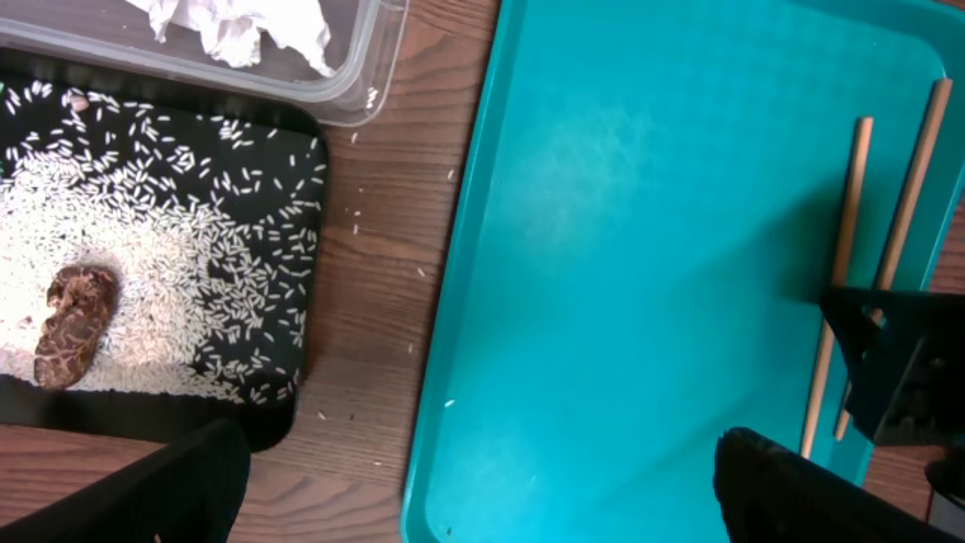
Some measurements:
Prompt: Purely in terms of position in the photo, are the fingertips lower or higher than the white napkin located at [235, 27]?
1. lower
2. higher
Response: 1.

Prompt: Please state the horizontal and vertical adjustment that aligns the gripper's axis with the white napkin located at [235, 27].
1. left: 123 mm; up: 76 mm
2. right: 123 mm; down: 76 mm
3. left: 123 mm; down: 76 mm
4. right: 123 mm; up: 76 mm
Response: 1.

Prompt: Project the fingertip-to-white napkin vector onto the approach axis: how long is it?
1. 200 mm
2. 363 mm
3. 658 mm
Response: 1.

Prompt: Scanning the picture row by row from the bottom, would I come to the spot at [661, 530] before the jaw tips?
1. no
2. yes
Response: 2.

